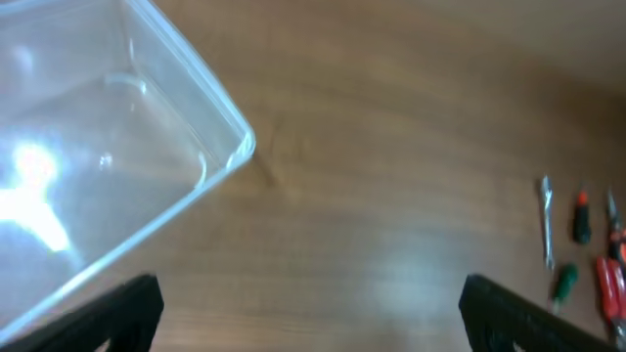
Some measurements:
The side-to-side move that centers the gripper on the container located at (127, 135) is 18.8 cm to the left.
In the gripper's forward direction, the gap from the tips to the container measures 23.4 cm.
